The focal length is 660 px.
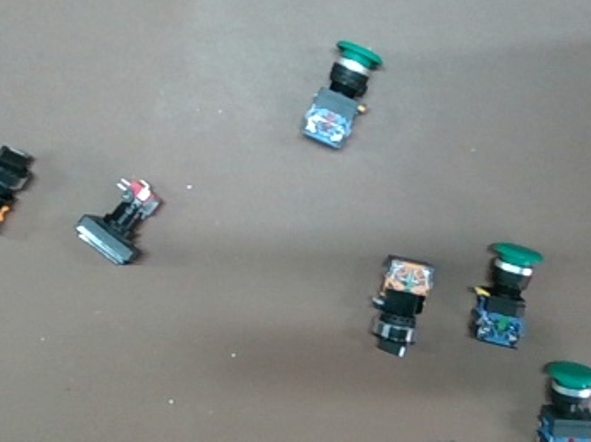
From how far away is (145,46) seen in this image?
52.3cm

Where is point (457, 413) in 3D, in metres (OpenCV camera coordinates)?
(0.134, 0.161, 0.548)

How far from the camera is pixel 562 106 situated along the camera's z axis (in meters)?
0.52

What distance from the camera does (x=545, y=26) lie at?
517 mm

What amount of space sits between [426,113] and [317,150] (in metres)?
0.09

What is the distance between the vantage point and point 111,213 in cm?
52.2

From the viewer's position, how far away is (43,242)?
0.54 meters

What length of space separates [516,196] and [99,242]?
1.090 ft

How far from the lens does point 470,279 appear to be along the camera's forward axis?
53.7cm

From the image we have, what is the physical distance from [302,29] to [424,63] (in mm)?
100

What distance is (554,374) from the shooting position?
522 mm

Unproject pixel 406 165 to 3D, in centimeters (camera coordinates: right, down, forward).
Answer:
(8.8, -4.4, 52.9)

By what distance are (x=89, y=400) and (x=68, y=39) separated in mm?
300

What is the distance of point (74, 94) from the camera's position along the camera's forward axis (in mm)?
528

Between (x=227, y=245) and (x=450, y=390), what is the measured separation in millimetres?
220

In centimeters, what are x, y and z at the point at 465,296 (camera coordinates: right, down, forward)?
(13.8, 6.2, 53.9)

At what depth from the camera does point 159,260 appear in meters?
0.54

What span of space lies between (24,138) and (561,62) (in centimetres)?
43.3

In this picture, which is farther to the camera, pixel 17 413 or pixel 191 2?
pixel 17 413
